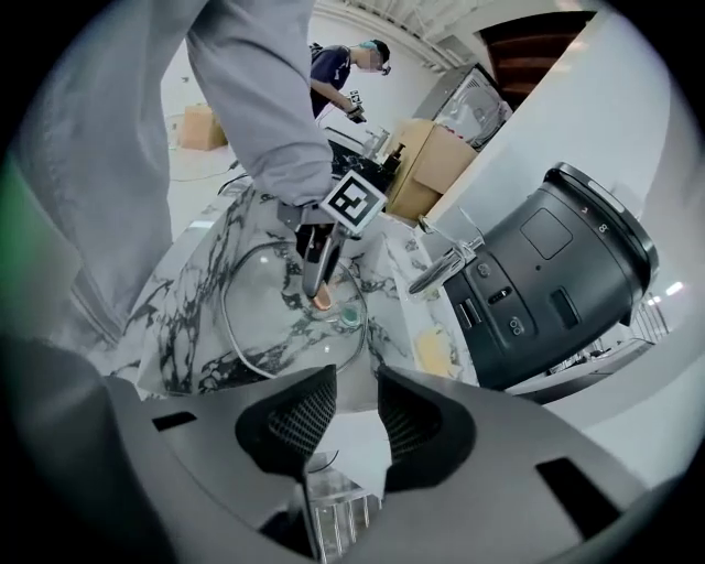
### Is the spot at pixel <418, 263> nearer the camera than the spot at pixel <203, 240>, or is it the reverse?
spot at pixel <203, 240>

### Is the spot at pixel <502, 364> nearer the camera than the spot at pixel <201, 268>, or is it the reverse?
spot at pixel <201, 268>

### Is the spot at pixel <414, 169> nearer the camera than the spot at pixel <499, 292>, or is it the reverse?
spot at pixel <499, 292>

### Give the depth of the spot at pixel <384, 216> relative to the camera. Answer in cm. Leave out the unit.
42.4

### Tell me how far it is between the spot at pixel <502, 364> and the spot at pixel <384, 216>. Answer in cm. Leave out the unit.
60.2

